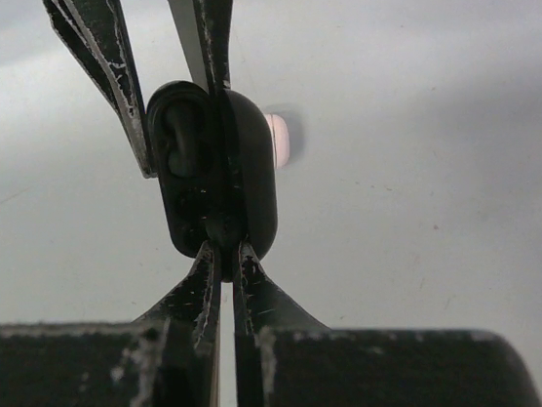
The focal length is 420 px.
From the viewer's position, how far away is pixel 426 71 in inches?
17.87

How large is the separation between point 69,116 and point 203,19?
0.322 meters

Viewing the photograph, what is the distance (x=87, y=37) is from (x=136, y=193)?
28.1 centimetres

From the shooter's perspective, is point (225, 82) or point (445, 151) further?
point (445, 151)

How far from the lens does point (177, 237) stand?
0.152 m

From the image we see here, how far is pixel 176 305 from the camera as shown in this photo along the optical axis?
0.086 meters

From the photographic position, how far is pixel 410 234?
418 mm

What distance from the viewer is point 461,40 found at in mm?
466

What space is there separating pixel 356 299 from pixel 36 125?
352mm

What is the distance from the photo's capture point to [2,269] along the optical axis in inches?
14.36

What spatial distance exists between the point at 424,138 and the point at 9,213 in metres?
0.414

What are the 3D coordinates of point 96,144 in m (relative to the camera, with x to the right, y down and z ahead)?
(-0.171, -0.057, 0.397)

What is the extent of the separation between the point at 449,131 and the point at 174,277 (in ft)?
1.023

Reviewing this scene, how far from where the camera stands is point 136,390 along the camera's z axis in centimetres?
3.1

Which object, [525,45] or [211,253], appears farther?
[525,45]

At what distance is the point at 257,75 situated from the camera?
431mm

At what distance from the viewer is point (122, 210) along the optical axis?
0.388 metres

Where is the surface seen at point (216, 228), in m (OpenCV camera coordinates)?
(-0.019, 0.009, 0.143)

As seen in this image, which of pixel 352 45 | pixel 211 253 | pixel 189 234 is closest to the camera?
pixel 211 253

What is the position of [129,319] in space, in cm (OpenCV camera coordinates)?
(-13.1, 10.7, 37.4)

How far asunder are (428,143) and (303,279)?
0.187 m

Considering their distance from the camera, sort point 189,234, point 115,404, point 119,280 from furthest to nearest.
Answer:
point 119,280
point 189,234
point 115,404

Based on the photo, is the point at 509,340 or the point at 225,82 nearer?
the point at 225,82
